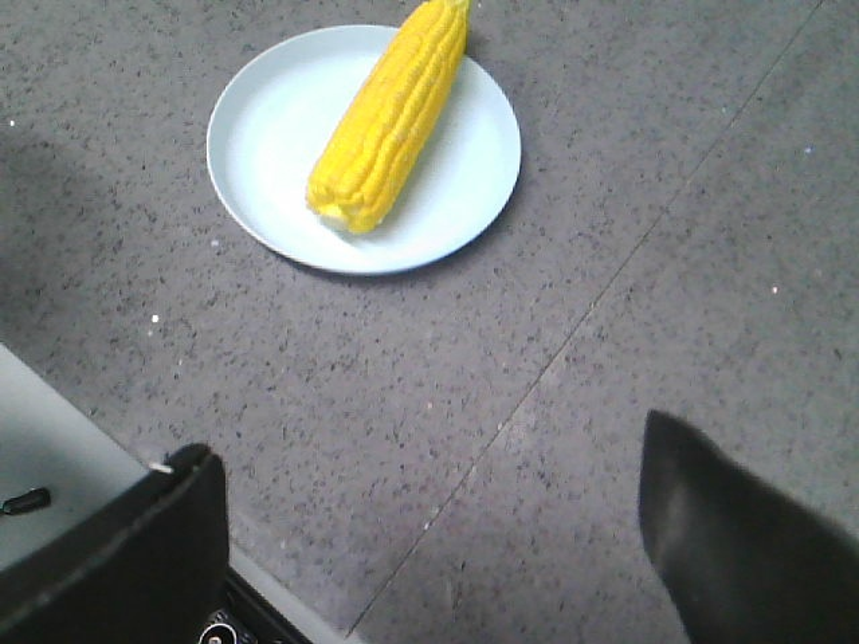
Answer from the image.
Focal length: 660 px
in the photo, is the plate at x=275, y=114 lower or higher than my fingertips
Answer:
In the photo, the plate at x=275, y=114 appears higher than the fingertips.
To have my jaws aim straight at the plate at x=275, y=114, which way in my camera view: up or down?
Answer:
Up in the wrist-cam view.
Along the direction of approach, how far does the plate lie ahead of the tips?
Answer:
Something like 329 millimetres.
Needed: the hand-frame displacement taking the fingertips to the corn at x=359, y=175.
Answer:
About 39 millimetres to the left, 15 millimetres up and 246 millimetres forward.
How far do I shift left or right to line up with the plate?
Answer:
Looks like 98 millimetres to the left.
